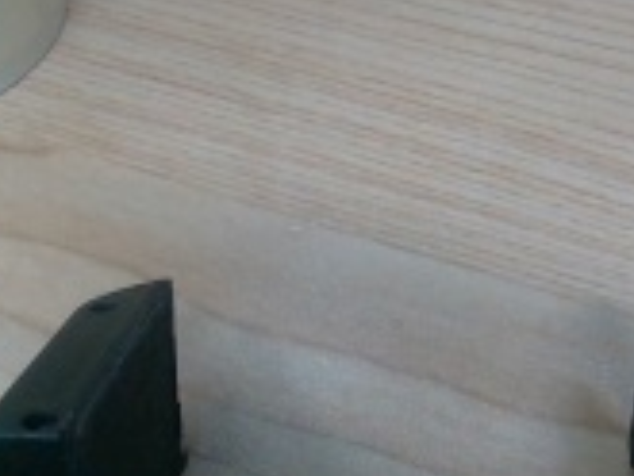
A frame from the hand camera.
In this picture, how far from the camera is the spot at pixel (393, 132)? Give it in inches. It's roughly 5.4 in from the lens.
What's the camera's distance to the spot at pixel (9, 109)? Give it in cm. Close to 14.2 cm.
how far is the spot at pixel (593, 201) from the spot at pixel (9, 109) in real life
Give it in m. Approximately 0.096 m.
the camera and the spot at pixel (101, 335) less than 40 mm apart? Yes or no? No
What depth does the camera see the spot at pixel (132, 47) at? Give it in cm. Depth: 15.0 cm.
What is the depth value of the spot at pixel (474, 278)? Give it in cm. Maybe 12.1 cm.
